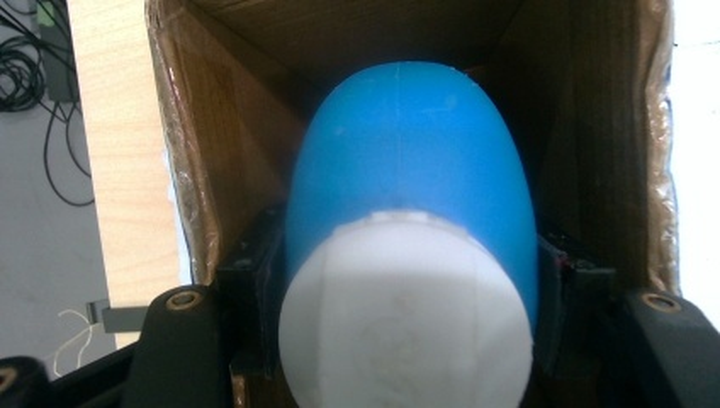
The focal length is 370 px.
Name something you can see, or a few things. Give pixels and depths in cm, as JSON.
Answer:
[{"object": "white cap", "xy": [408, 255], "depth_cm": 5.9}]

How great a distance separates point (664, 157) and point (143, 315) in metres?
0.352

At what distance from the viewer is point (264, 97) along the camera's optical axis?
10.7cm

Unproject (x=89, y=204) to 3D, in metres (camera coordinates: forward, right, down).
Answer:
(1.081, -0.802, 0.001)

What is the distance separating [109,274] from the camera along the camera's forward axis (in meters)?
0.311

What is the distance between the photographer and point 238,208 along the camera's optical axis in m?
0.084

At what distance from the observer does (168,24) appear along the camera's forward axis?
0.236ft

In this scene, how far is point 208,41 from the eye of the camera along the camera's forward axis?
8.0 cm

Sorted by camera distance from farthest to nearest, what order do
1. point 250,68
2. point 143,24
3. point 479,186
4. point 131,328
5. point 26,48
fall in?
point 26,48 > point 131,328 > point 143,24 > point 250,68 > point 479,186

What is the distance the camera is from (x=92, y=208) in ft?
3.543

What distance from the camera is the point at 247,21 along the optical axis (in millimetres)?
85

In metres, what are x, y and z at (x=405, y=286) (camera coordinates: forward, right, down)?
(0.057, 0.007, 0.013)

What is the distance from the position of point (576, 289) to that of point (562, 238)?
14 mm

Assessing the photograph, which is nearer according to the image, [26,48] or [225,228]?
[225,228]

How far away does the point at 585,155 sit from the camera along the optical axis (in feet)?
0.247

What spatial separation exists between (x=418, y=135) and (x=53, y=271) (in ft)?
4.729

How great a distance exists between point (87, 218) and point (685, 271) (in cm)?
132.9
